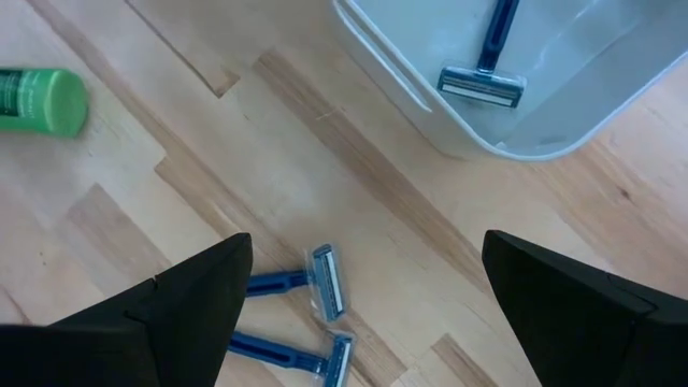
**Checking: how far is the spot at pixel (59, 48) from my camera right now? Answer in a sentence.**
From the lens, the spot at pixel (59, 48) is about 8.4in away.

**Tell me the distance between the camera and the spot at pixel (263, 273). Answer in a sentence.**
Seen from the camera, the spot at pixel (263, 273) lies at a depth of 7.9in.

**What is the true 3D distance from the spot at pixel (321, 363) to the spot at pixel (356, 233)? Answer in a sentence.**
The Euclidean distance from the spot at pixel (321, 363) to the spot at pixel (356, 233) measures 2.9in.

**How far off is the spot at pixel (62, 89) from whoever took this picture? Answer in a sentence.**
Looking through the camera, the spot at pixel (62, 89) is about 7.5in away.

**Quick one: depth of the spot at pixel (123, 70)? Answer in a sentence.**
In camera coordinates, the spot at pixel (123, 70) has a depth of 8.2in.

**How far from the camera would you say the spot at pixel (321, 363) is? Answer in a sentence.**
In this image, the depth of the spot at pixel (321, 363) is roughly 7.6in.

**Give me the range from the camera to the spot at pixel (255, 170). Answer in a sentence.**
The depth at the spot at pixel (255, 170) is 8.0in.

